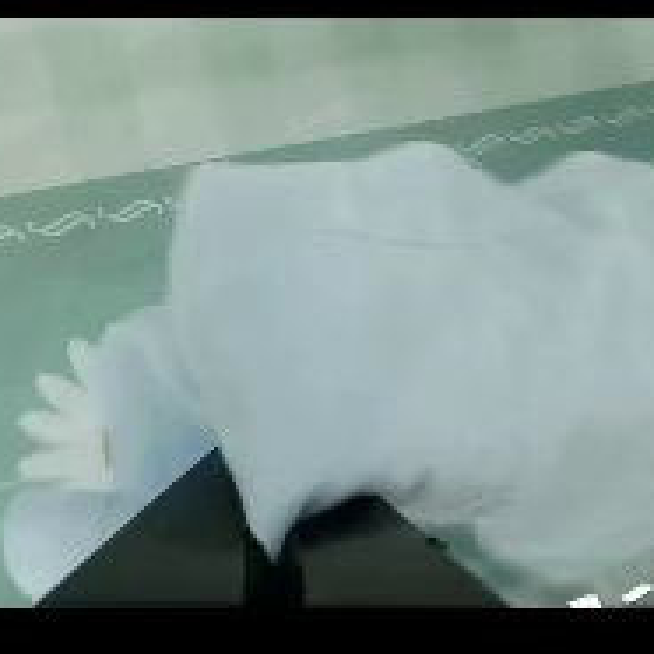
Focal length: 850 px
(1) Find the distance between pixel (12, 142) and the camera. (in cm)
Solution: Roughly 40.1 cm from the viewpoint.
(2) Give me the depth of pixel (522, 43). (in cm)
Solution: Looks like 51.1 cm.
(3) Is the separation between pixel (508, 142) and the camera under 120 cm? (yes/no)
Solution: yes
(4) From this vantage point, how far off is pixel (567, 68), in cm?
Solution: Roughly 52.2 cm from the viewpoint.
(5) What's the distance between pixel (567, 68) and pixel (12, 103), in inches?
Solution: It comes to 12.8 in.
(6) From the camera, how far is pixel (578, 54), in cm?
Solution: Around 52.6 cm.
